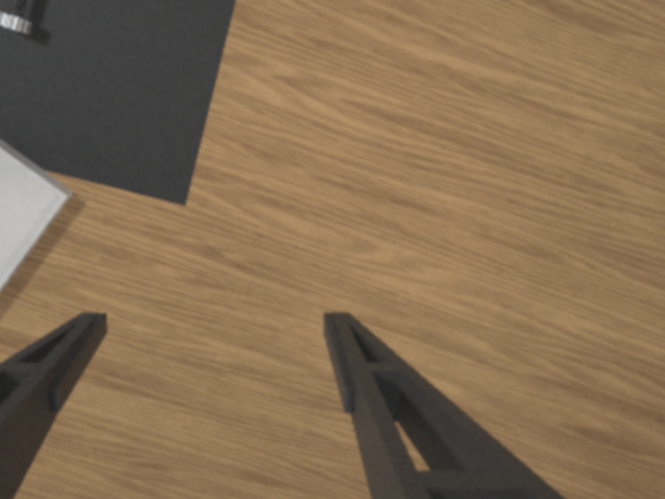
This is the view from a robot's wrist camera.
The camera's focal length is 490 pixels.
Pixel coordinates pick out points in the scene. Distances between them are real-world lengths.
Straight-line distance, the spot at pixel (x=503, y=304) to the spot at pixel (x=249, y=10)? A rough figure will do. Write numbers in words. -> Two hundred seventy-seven millimetres
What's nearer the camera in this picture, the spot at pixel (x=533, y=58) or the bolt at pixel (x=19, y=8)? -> The bolt at pixel (x=19, y=8)
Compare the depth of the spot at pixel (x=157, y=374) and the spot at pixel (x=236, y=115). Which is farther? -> The spot at pixel (x=157, y=374)
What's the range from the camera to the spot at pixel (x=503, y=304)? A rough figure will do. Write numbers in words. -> Three hundred ninety-six millimetres
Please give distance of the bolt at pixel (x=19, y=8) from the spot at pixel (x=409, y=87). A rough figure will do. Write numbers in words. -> Two hundred fifty-eight millimetres
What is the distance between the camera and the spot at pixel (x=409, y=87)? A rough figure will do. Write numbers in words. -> Three hundred thirty-three millimetres
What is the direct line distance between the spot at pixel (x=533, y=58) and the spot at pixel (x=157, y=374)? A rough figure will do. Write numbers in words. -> Three hundred forty-six millimetres
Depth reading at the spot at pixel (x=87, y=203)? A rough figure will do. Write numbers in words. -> Three hundred twenty millimetres
